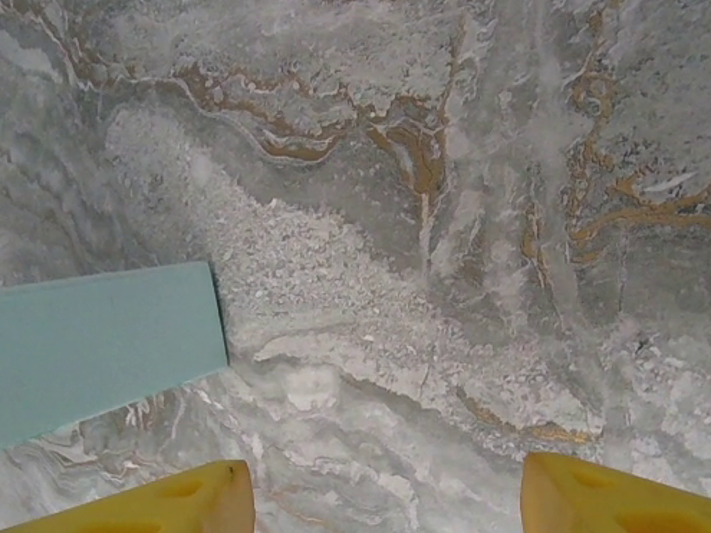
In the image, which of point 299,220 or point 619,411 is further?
point 299,220

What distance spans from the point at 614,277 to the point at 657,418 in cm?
3.5

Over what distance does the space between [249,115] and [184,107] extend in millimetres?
36

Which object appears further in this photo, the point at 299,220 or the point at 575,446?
the point at 299,220

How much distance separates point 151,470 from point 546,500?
21.2cm

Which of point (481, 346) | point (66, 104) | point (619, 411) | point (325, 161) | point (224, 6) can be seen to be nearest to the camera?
point (619, 411)

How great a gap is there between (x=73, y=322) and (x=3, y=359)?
0.021 metres

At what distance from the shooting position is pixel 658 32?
0.124 m

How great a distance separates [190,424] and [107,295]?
0.076 meters

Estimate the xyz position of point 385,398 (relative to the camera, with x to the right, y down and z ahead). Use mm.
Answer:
(9, 41, 174)

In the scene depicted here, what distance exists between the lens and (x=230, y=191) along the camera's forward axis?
0.208 m

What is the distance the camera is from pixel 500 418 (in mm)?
152

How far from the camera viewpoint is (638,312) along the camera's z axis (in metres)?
0.130

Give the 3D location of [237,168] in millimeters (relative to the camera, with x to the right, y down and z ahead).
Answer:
(-42, -35, 205)

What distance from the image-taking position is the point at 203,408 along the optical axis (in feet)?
0.738

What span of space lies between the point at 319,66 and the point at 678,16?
0.103 meters

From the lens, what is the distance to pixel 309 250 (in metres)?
0.188

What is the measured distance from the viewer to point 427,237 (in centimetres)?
16.2

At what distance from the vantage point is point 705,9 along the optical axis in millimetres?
119

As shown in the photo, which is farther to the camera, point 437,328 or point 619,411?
point 437,328

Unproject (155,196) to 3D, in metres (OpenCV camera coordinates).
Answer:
(-0.082, -0.029, 0.233)

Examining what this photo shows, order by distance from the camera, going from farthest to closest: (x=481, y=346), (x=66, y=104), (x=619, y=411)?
(x=66, y=104), (x=481, y=346), (x=619, y=411)

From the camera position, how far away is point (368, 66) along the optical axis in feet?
0.558
